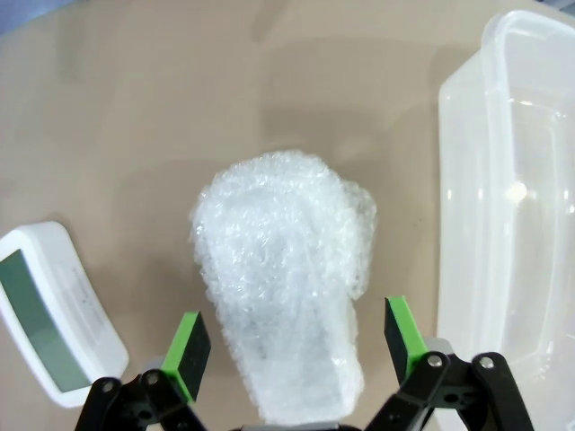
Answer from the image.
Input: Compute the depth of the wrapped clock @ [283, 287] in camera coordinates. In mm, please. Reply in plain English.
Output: The camera is separated from the wrapped clock @ [283, 287] by 145 millimeters.
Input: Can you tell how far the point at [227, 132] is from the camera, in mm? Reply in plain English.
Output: Along the camera's viewing axis, the point at [227, 132] is 215 millimeters out.
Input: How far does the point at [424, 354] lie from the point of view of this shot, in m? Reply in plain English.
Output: The camera sees the point at [424, 354] at a depth of 0.096 meters.
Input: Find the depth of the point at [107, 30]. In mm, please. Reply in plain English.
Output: The point at [107, 30] lies at roughly 197 millimeters from the camera.
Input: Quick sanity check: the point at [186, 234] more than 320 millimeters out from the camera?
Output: Nope.
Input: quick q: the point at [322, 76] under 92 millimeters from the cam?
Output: Nope.
